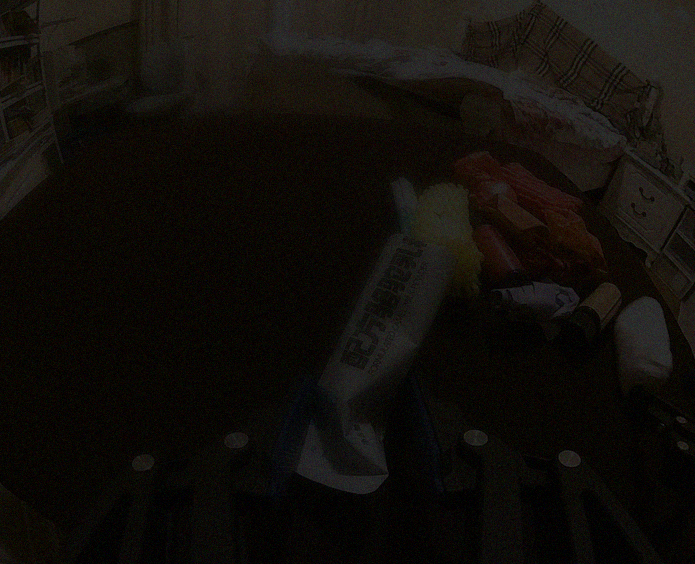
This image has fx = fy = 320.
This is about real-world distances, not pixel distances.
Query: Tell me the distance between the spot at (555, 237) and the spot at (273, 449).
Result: ~22.8cm.
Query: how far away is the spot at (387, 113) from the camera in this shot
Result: ~83.3cm.
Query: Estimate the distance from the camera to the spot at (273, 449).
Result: ~7.2cm.
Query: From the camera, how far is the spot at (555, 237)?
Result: ~20.0cm.
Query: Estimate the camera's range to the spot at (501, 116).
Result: ~59.6cm.
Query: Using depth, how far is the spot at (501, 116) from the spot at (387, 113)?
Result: ~34.9cm.
